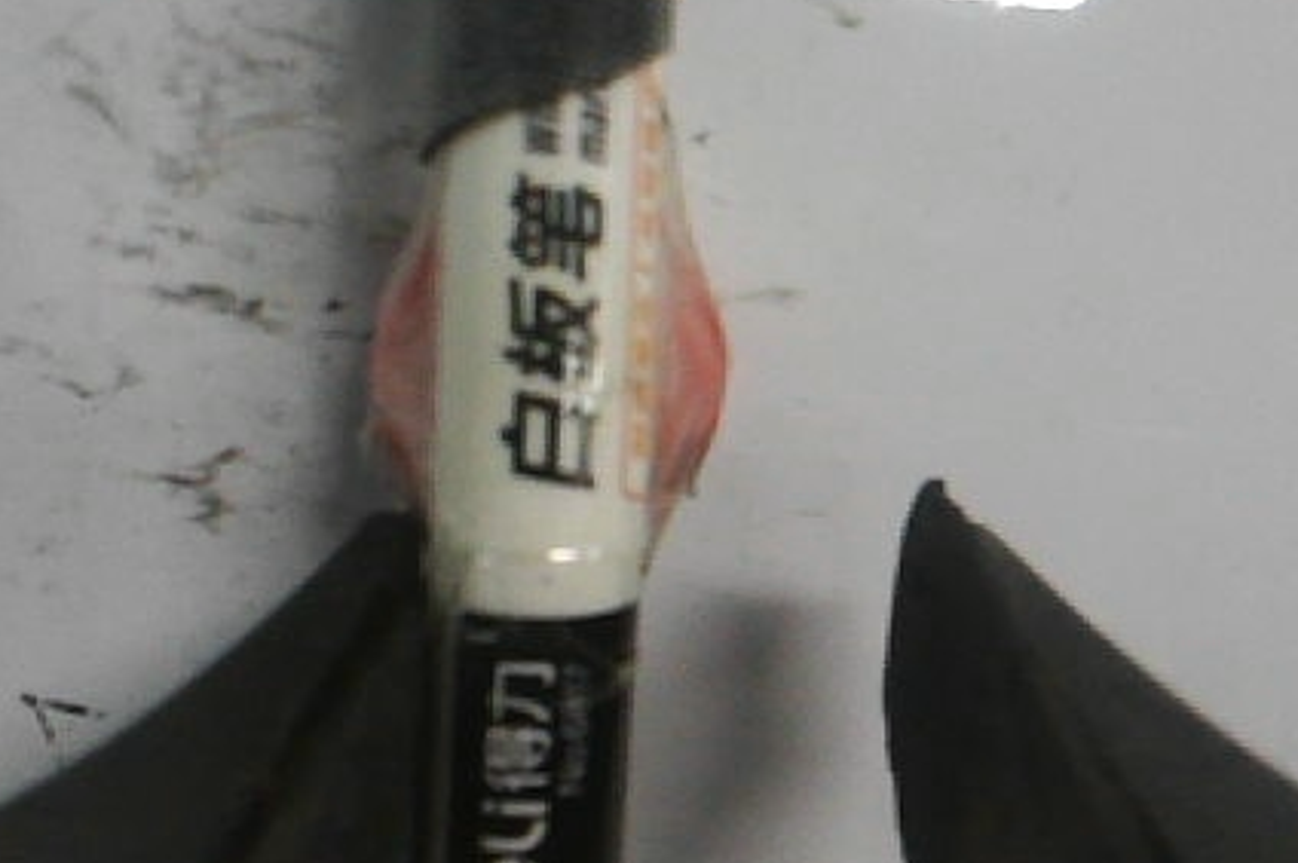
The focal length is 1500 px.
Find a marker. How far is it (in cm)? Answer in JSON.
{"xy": [546, 347], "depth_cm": 10.1}
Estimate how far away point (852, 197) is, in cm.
13.2
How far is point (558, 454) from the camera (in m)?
0.102
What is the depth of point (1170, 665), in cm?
14.6
